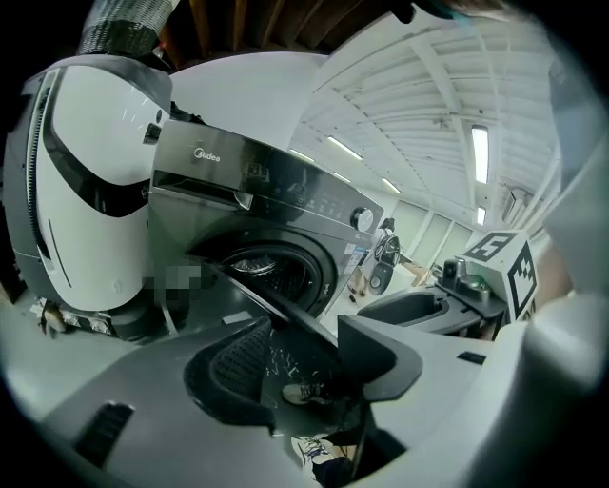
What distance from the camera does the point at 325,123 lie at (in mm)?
2921

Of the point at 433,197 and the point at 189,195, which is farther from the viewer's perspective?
the point at 433,197

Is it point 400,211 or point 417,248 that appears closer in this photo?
point 417,248

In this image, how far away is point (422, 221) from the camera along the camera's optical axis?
4512 mm

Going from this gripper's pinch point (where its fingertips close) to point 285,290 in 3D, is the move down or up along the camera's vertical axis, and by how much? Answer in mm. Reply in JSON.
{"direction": "down", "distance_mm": 125}

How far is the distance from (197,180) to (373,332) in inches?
11.96

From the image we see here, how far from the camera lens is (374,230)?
44.3 cm

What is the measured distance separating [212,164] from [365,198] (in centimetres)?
36.5

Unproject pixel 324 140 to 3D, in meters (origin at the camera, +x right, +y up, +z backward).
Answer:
(0.632, 3.237, -3.846)

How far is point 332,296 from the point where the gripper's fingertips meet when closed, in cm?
45.8

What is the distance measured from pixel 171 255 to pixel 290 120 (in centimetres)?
190.2

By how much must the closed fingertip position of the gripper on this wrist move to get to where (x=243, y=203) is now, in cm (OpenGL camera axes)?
(-12.2, 13.2, -14.0)

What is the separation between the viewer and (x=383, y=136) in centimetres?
241.5

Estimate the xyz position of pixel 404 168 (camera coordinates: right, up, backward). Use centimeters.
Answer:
(275.1, 211.9, -319.9)

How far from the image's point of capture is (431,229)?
4.266 m

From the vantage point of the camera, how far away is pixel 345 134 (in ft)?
10.116

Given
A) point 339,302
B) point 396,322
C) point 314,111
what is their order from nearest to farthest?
point 396,322
point 339,302
point 314,111

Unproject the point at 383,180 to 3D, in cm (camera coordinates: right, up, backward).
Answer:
(292.8, 239.2, -465.4)

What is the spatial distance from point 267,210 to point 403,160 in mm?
4203

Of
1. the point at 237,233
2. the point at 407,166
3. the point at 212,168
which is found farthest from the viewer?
the point at 407,166

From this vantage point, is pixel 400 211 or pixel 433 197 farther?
pixel 400 211

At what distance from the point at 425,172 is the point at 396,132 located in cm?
152.3

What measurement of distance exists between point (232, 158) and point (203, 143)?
58 mm

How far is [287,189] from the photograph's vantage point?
0.886 ft

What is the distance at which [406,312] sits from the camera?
0.147 m

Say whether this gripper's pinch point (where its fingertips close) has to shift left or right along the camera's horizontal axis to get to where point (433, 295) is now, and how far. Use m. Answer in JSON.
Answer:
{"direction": "right", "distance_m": 0.144}

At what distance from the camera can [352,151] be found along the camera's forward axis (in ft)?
11.109
